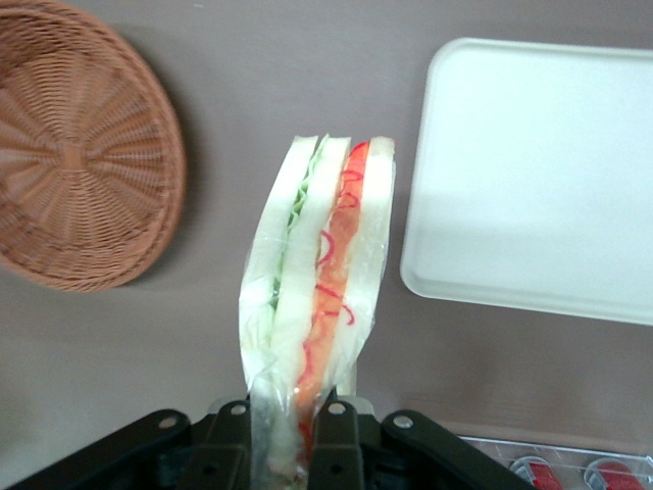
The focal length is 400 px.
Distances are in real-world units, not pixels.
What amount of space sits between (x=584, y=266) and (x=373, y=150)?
35.5cm

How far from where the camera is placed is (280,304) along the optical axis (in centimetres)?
13.8

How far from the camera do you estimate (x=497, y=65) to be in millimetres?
382

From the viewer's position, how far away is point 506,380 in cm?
47.6

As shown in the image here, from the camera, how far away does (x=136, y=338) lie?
1.702 ft

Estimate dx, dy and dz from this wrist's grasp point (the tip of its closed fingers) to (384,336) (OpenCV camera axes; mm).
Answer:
(78, 51, 314)

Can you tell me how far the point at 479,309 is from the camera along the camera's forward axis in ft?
1.494

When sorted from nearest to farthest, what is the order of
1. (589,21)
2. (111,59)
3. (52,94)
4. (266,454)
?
(266,454) < (589,21) < (111,59) < (52,94)

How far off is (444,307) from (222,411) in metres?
0.383

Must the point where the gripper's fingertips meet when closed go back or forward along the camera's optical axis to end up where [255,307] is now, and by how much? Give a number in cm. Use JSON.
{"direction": "back", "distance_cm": 2.6}

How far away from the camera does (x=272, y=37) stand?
1.308 feet

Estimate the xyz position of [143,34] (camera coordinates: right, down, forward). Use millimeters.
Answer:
(-194, -225, 410)

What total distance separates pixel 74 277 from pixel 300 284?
0.415m

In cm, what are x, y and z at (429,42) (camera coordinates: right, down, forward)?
(9.8, -20.3, 38.5)

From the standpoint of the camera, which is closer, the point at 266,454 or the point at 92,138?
the point at 266,454

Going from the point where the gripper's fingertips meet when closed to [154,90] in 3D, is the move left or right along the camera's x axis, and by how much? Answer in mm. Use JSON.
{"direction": "left", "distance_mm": 153}

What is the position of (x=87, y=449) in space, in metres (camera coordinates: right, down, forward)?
(-0.060, 0.049, 0.097)

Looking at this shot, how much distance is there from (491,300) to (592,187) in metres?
0.156

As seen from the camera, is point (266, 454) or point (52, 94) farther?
point (52, 94)

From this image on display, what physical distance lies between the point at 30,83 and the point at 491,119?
19.24 inches

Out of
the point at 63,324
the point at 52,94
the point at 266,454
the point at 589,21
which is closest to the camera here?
the point at 266,454

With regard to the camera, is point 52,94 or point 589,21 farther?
point 52,94

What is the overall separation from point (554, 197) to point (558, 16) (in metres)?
0.170

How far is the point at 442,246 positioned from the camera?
1.435ft

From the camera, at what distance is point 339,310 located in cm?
13.5

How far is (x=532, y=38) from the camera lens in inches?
14.73

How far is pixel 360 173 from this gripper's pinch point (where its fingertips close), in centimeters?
9.3
